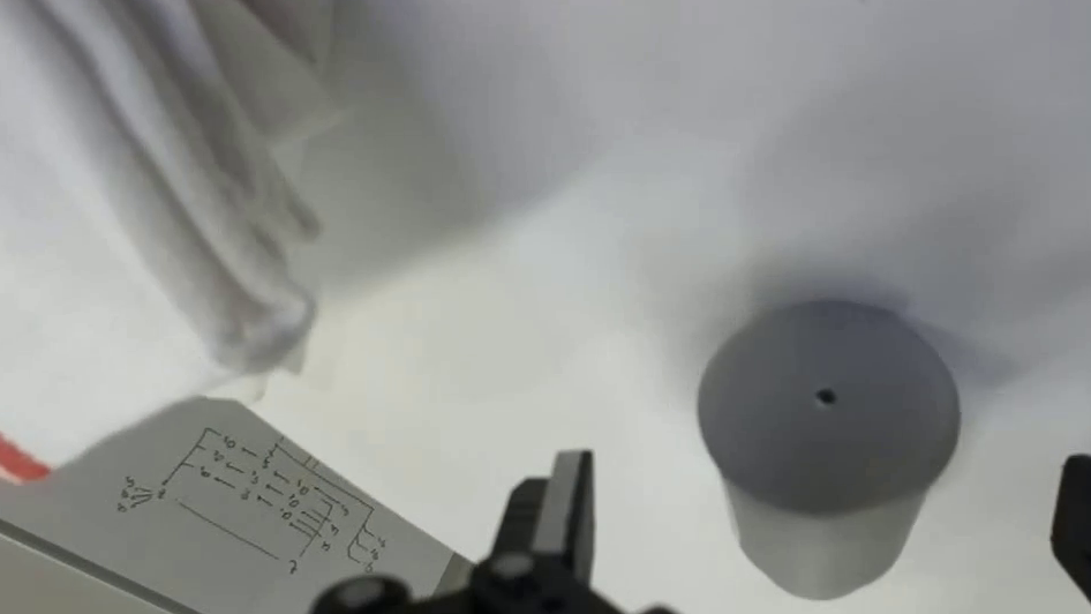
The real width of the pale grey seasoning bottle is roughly 0.045 meters.
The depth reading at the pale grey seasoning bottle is 0.146 meters.
